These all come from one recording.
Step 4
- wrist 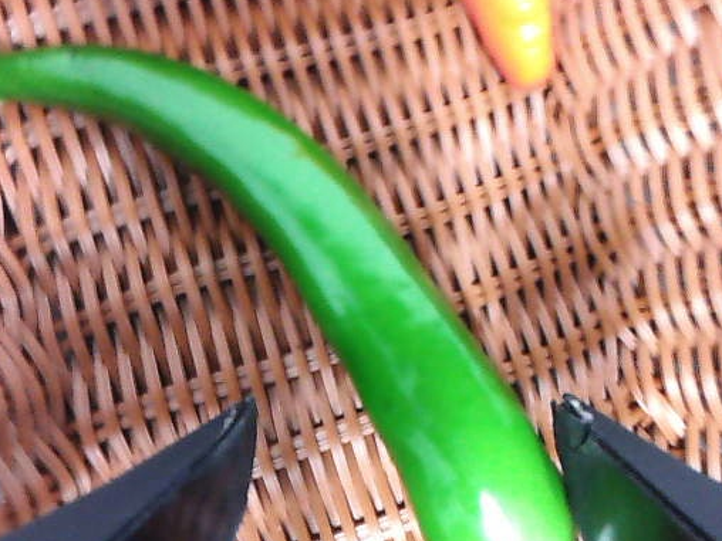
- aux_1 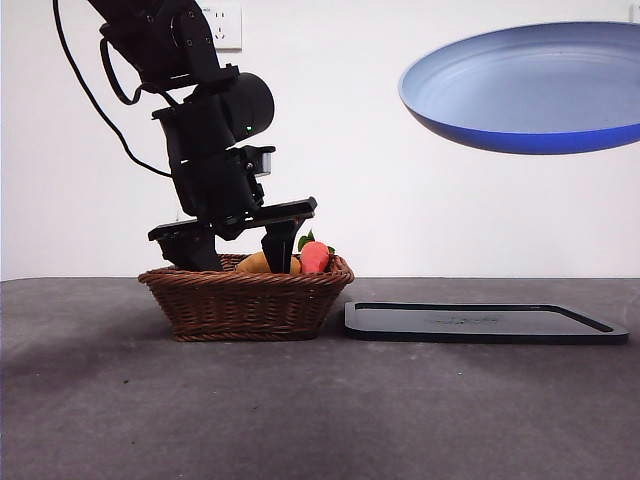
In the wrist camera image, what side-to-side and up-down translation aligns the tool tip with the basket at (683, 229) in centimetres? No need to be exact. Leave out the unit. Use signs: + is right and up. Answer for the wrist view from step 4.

(6, 3)

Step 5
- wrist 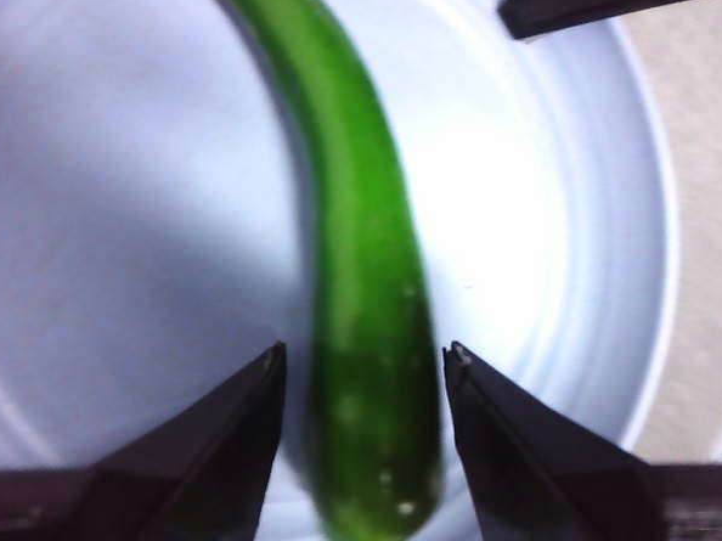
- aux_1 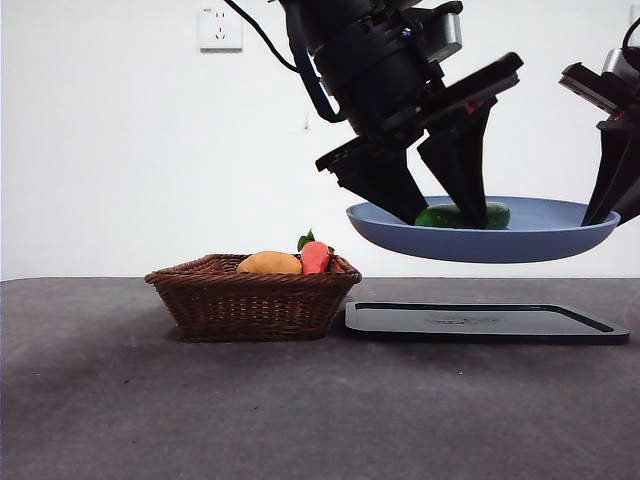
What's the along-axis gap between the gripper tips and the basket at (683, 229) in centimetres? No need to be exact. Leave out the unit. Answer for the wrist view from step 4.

3

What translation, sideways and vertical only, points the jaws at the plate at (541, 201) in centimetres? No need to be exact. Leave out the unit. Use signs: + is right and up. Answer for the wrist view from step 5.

(6, 2)

